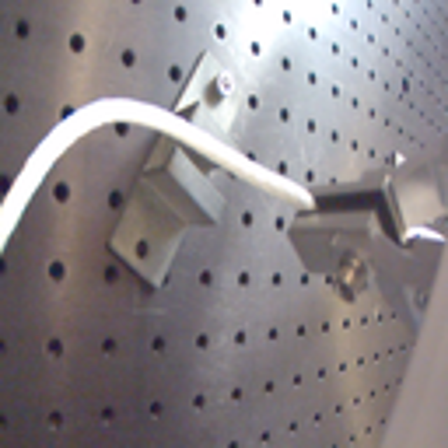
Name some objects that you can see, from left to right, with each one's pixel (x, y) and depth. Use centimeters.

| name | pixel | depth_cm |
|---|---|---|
| metal bracket | [173, 194] | 15.7 |
| metal screw | [225, 82] | 18.1 |

